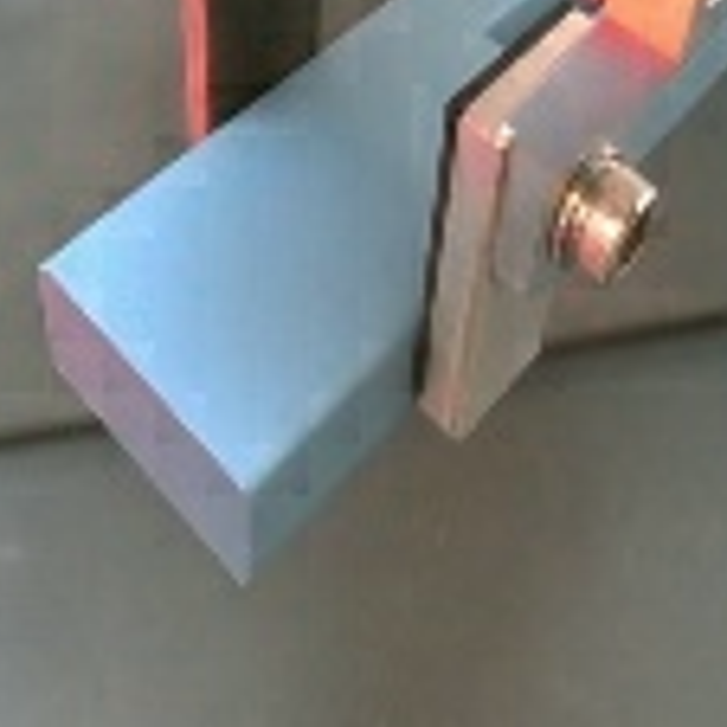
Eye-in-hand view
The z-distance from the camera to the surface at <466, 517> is 303 mm.
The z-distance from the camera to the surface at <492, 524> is 302 mm.
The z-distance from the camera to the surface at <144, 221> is 131 mm.
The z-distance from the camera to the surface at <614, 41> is 110 mm.
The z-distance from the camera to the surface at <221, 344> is 122 mm.
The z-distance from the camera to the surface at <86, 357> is 126 mm.
